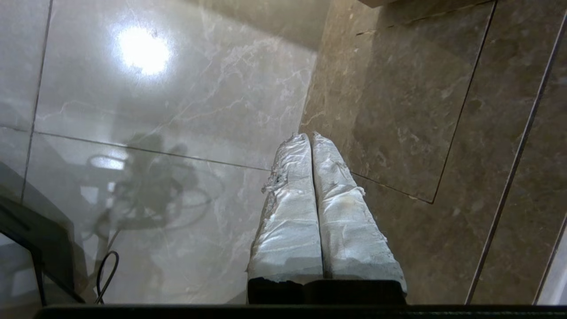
1. How far is the floor at (176, 97) from pixel (149, 187)? Reply in plain English. Write "N/A" for anything that's not in the picture.
It's about 220 mm.
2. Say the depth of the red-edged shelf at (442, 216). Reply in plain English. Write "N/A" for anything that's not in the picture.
N/A
3. Work out how far pixel (30, 118) is from pixel (56, 209). Reply in plain English.
They're about 189 mm apart.
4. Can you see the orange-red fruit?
Nope.
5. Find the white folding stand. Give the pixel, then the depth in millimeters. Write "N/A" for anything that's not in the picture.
N/A
